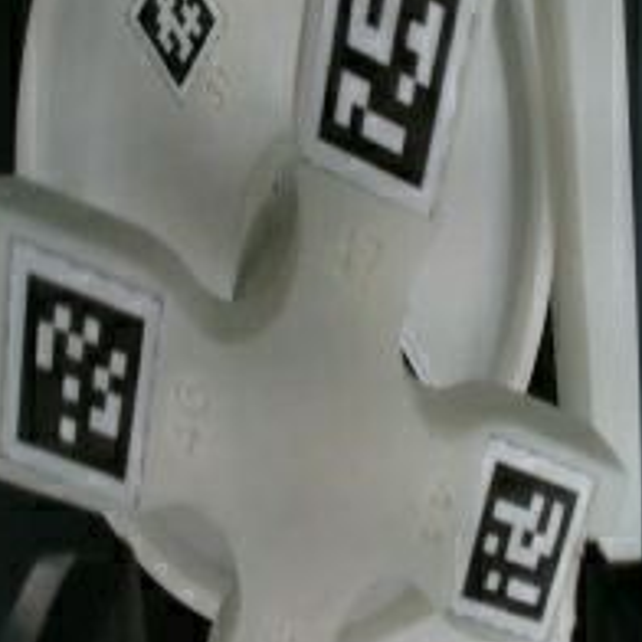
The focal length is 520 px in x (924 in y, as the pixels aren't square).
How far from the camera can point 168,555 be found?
22.1 cm

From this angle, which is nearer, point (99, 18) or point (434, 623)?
point (99, 18)

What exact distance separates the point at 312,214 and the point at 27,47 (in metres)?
0.138

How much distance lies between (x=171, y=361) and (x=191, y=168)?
11.5 centimetres

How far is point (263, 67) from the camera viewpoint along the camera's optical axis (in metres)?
0.199

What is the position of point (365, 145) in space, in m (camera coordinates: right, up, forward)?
(0.008, 0.018, 0.092)

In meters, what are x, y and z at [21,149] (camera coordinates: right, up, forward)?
(-0.106, 0.034, 0.186)

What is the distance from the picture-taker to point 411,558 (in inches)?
4.31

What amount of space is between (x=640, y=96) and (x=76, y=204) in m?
0.217

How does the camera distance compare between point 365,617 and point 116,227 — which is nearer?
point 116,227

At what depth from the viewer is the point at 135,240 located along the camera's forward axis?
0.328 feet

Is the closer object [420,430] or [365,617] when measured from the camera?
[420,430]

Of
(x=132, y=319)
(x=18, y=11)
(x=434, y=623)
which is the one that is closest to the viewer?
(x=132, y=319)

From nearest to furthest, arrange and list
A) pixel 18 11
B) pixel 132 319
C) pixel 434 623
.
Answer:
pixel 132 319 < pixel 18 11 < pixel 434 623

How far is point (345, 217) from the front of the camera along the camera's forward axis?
9.5 cm

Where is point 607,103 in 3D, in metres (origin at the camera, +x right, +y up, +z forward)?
(0.103, 0.044, 0.186)

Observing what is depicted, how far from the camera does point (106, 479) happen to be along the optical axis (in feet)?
0.331

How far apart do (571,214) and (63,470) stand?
18.0 cm

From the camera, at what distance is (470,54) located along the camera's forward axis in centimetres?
9.1

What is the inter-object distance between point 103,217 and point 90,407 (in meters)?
0.021

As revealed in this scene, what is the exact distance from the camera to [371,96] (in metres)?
0.091

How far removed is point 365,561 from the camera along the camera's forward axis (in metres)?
0.109

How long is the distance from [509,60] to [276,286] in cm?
14.2
